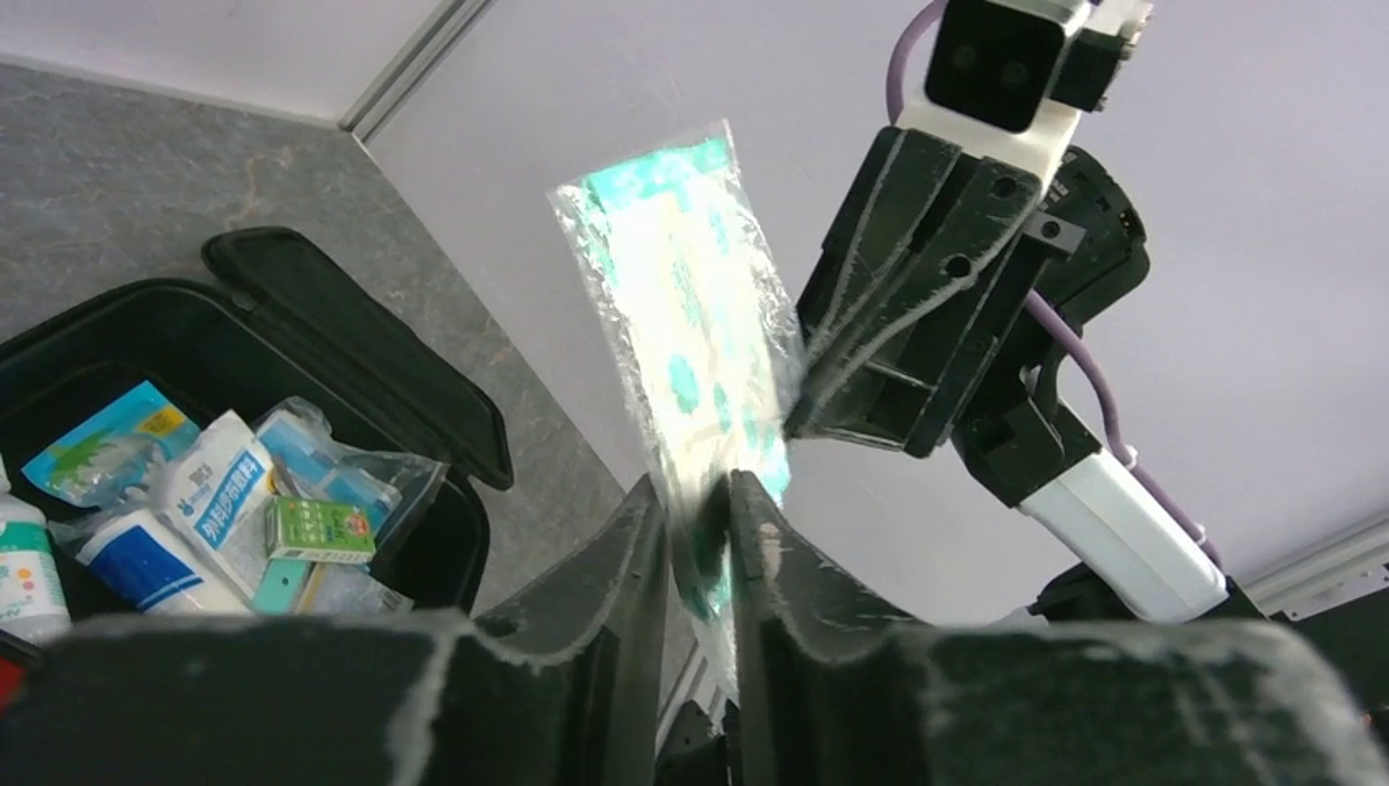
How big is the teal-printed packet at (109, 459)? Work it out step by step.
Real size ≈ 7.9 cm
Opposite edges: (58, 497), (179, 409)
Size in pixels = √((179 - 58)² + (497 - 409)²) = 150 px
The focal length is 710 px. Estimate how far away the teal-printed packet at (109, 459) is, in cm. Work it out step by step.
Distance from the camera = focal length · real size / size in pixels = 710 · 7.9 / 150 = 37.4 cm
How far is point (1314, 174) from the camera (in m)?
0.620
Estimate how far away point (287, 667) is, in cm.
3.2
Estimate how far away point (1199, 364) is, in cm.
67.7
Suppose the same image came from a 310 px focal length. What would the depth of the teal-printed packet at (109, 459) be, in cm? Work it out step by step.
Distance from the camera = focal length · real size / size in pixels = 310 · 7.9 / 150 = 16.3 cm
